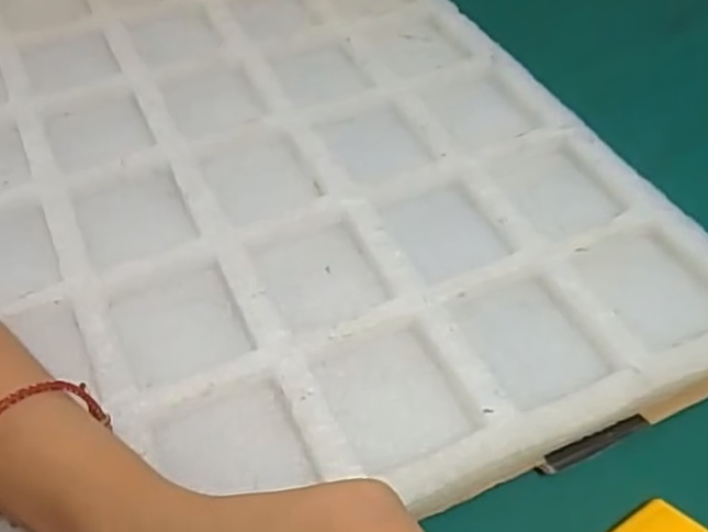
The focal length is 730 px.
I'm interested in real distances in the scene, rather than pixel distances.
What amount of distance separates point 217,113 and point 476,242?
0.514 feet

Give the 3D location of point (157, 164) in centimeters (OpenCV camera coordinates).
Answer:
(-10.5, -5.4, 37.1)

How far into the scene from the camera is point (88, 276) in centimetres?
31.7

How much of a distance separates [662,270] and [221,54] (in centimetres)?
27.1

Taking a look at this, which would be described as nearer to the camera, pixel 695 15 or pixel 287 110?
pixel 287 110

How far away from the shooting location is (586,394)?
0.309 metres

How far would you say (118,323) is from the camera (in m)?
0.316

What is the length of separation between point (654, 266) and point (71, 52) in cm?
34.9

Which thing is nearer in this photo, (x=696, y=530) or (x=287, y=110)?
(x=696, y=530)

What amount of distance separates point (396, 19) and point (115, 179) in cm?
21.8

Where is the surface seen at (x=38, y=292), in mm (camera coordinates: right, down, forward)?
(-142, 12, 311)

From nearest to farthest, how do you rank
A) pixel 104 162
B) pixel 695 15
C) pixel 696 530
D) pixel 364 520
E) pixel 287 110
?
pixel 364 520
pixel 696 530
pixel 104 162
pixel 287 110
pixel 695 15

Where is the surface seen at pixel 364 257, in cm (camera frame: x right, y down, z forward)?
(0.3, -0.4, 35.3)

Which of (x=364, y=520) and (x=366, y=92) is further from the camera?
(x=366, y=92)

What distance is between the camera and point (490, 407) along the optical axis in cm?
29.9

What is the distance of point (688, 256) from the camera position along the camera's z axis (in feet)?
1.183

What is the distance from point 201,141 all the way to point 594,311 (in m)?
0.212

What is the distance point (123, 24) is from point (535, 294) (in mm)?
301

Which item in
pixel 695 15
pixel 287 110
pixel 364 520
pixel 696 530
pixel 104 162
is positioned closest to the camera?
pixel 364 520

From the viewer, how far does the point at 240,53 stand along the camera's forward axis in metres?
0.438

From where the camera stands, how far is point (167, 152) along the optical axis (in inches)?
14.76

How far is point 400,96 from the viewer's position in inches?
16.66

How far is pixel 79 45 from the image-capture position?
1.423 feet
